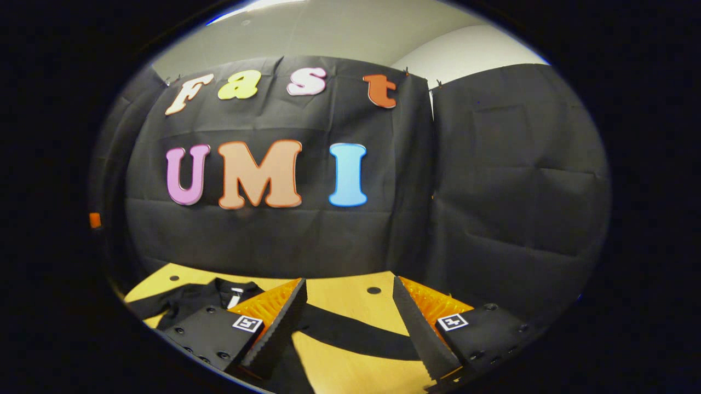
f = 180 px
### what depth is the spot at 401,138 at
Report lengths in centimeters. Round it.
Close to 78 centimeters.

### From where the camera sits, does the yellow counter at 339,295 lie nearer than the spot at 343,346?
No.

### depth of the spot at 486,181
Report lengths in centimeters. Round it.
Its depth is about 62 centimeters.

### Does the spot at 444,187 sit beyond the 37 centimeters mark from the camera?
Yes.

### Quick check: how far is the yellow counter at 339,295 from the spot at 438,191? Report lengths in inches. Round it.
Close to 31 inches.

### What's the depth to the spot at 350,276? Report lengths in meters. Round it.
Approximately 0.76 meters.

